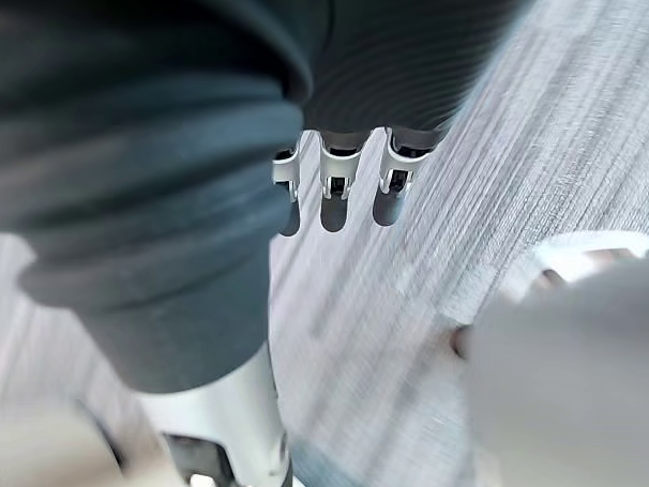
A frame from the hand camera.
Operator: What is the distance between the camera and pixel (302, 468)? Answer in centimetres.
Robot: approximately 56.9 centimetres
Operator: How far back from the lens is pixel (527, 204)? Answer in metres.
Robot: approximately 0.494 metres
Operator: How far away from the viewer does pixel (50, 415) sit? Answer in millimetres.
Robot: approximately 828 millimetres
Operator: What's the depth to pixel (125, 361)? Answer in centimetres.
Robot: approximately 6.5 centimetres
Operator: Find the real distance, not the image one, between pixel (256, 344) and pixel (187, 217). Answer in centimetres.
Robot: approximately 3.4 centimetres
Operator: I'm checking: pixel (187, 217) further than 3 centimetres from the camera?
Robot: yes
